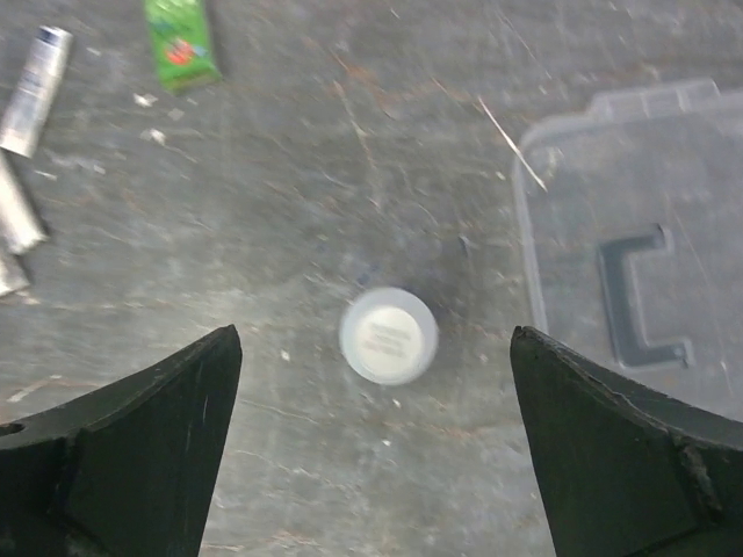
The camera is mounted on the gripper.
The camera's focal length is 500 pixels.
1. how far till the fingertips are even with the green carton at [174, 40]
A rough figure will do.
8 in.
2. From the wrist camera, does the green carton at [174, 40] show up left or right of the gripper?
Left.
